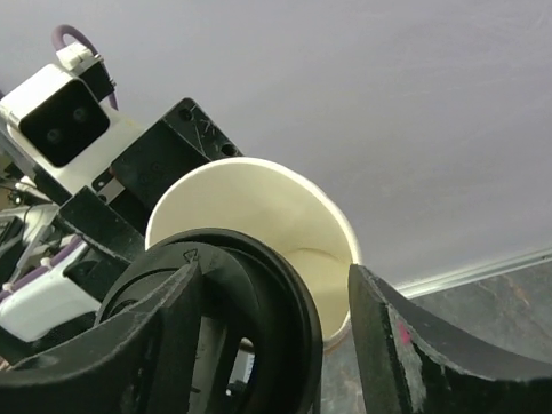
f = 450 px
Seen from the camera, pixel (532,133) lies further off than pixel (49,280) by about 20.3 centimeters.
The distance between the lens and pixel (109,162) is 26.3 centimeters.
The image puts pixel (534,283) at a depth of 65.2 centimeters.
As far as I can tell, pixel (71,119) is 24.1 centimeters from the camera.
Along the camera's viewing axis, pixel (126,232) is 23.4 centimeters out.
